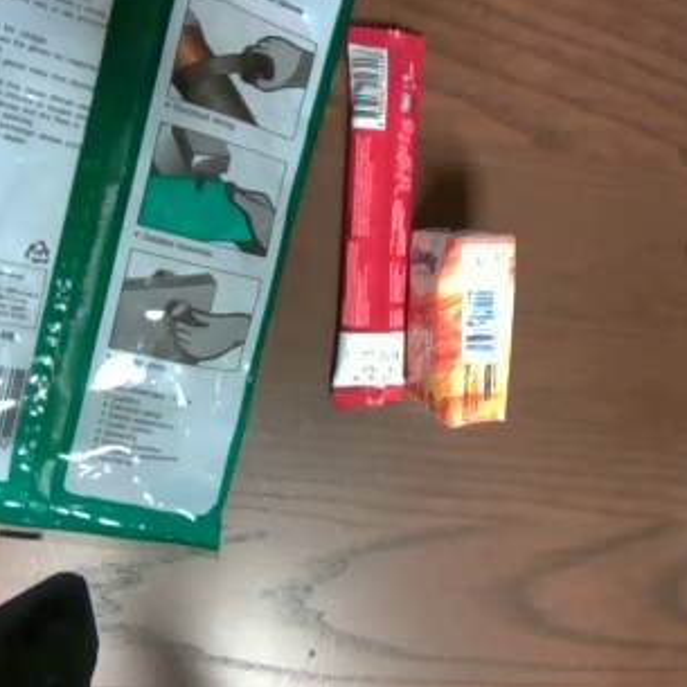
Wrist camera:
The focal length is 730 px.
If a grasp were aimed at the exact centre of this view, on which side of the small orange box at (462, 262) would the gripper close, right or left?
Left.
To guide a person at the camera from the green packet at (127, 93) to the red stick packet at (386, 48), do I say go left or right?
Right.
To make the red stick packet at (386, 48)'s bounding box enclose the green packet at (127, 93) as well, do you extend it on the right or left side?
Left.
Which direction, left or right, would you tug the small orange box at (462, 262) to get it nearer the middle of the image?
Left.
